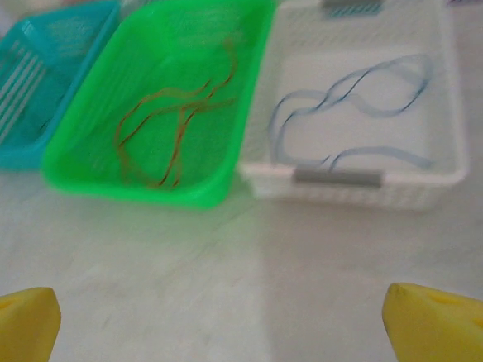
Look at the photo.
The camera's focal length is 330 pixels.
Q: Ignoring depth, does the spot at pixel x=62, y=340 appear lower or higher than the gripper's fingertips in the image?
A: Lower
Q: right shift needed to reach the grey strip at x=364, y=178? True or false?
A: True
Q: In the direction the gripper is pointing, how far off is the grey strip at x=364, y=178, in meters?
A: 0.199 meters
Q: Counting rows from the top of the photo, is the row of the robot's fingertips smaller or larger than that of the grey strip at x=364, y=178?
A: Larger
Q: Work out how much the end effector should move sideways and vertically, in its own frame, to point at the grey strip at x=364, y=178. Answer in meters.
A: 0.134 meters to the right / 0.057 meters down
